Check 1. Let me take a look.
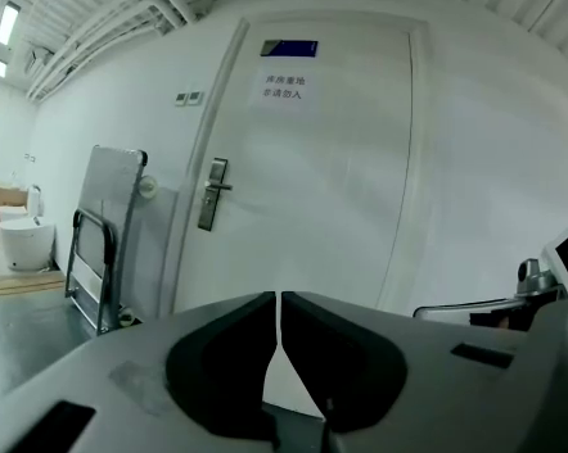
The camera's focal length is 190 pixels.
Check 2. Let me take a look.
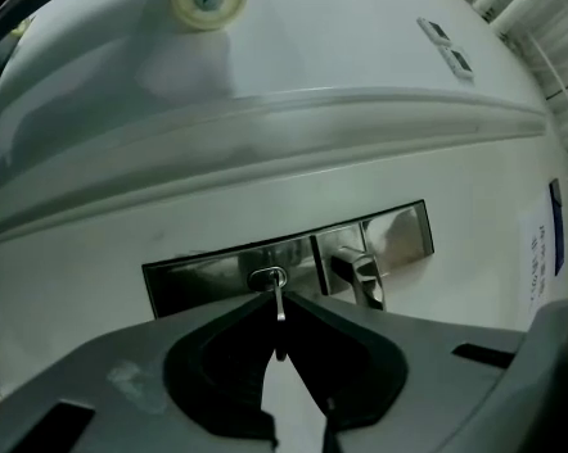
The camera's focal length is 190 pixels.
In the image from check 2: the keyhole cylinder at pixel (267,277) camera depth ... 0.179m
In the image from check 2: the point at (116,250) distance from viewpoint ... 0.171m
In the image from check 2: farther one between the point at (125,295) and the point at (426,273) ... the point at (426,273)
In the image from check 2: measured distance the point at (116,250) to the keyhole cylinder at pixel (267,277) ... 0.167m
